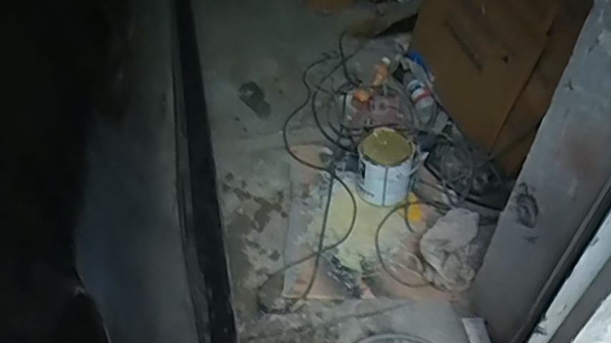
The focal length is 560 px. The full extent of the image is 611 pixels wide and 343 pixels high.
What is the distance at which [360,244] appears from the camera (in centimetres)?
146.6

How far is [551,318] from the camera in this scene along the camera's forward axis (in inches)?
38.87

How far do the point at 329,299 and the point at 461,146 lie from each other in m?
0.582

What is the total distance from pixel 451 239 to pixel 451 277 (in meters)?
0.100

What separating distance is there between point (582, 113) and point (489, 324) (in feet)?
2.062

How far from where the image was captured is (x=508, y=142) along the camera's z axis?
1466 mm

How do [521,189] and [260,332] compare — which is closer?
[521,189]

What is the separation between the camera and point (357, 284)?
1391 millimetres

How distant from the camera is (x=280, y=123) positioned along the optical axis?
1765 mm

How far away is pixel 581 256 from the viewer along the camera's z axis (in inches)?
34.06

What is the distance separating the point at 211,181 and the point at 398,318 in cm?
55.1

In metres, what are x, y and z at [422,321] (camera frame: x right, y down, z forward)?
(0.280, 0.359, 1.336)

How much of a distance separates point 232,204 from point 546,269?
83.1 cm

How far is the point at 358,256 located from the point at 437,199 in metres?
0.292

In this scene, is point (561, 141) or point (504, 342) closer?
point (561, 141)

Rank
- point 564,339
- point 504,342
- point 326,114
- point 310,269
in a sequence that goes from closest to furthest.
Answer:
point 564,339, point 504,342, point 310,269, point 326,114

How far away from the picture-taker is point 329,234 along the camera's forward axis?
1479mm

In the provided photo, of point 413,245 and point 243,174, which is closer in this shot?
point 413,245

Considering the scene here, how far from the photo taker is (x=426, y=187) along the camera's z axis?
159.1 cm

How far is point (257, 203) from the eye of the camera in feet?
5.138

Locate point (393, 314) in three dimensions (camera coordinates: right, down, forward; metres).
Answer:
(0.211, 0.344, 1.344)

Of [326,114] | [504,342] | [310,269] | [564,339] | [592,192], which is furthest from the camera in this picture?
[326,114]

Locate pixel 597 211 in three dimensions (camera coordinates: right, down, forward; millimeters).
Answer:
(427, 59, 815)
